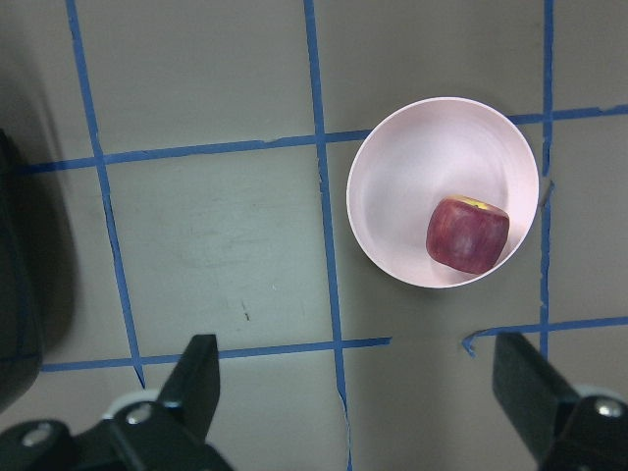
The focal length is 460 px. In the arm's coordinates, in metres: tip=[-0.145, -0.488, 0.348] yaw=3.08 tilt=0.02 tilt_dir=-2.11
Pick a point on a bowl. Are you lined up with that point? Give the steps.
Bowl: at (439, 147)
Spot straight below the gripper: (336, 210)
Error right in the picture: about 0.108 m
Error up in the picture: about 0.066 m
Picture right, in the arm's axes = (cos(yaw), sin(yaw)) = (cos(3.08), sin(3.08)) = (-0.998, 0.062)
Picture up, in the arm's axes = (-sin(yaw), cos(yaw)) = (-0.062, -0.998)
Move = error right * picture right + error up * picture up = 0.108 * (-0.998, 0.062) + 0.066 * (-0.062, -0.998) = (-0.112, -0.059) m
Goal = tip + move = (-0.145, -0.488) + (-0.112, -0.059) = (-0.257, -0.547) m
Length of the move = sqrt((-0.112)^2 + (-0.059)^2) = 0.127 m
Lined up (within 0.02 m)? 0.127 >= 0.02, so no
